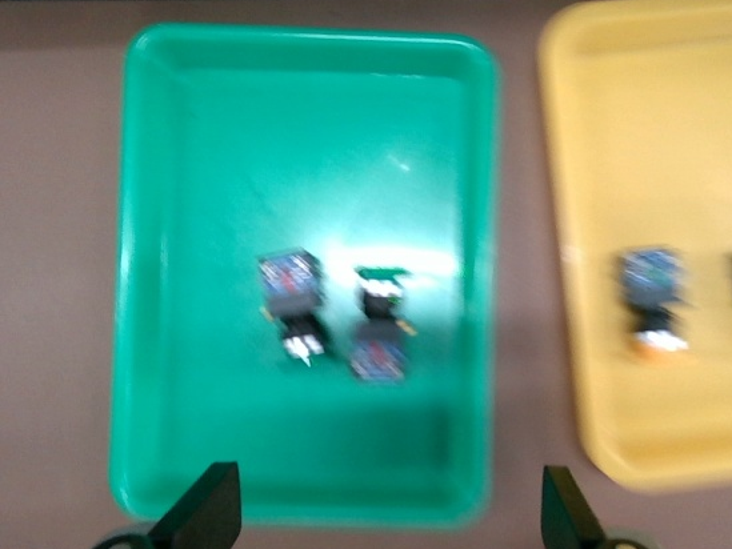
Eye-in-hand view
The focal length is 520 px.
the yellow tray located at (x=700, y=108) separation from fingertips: 36.0 cm
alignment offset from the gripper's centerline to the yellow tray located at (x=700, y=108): 21.4 cm right / 16.9 cm up
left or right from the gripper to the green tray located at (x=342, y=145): Left
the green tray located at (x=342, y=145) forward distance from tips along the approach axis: 22.8 cm
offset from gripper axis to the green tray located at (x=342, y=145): 5.1 cm left / 14.0 cm up
